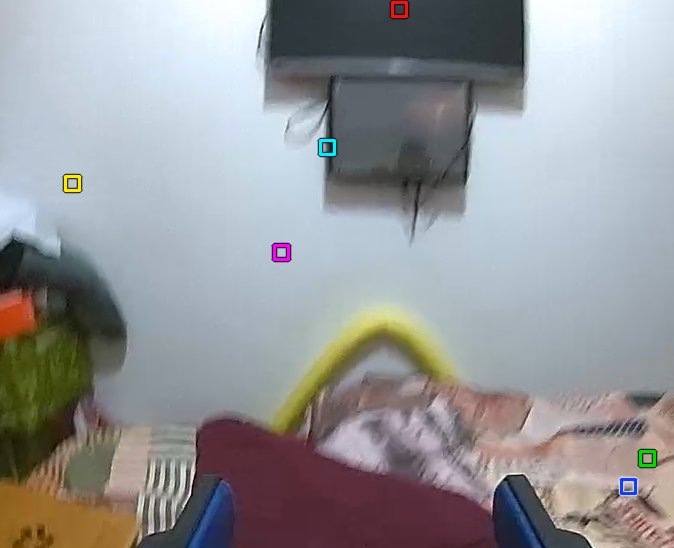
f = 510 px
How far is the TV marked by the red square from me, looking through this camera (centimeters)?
about 128 cm

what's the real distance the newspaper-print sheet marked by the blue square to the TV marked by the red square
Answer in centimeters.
about 127 cm

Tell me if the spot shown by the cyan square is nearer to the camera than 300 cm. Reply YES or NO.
YES

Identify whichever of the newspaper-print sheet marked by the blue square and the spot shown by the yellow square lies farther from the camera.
the spot shown by the yellow square

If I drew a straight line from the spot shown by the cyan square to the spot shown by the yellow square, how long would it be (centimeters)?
about 84 cm

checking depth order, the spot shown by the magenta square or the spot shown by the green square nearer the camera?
the spot shown by the green square

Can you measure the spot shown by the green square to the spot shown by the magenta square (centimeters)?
about 112 cm

